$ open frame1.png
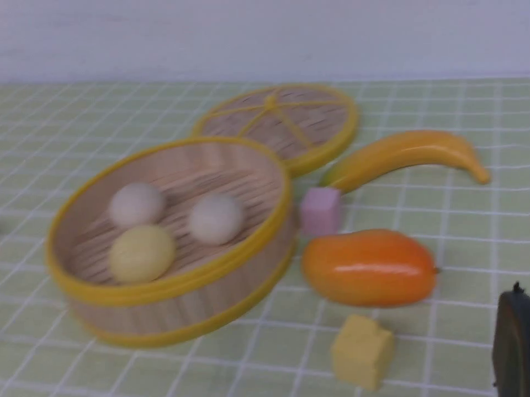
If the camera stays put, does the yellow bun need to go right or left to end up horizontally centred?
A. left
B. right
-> B.
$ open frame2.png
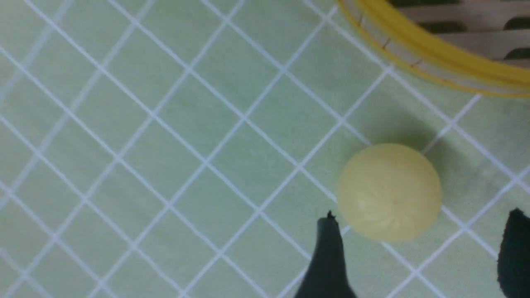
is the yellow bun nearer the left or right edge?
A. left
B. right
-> B.
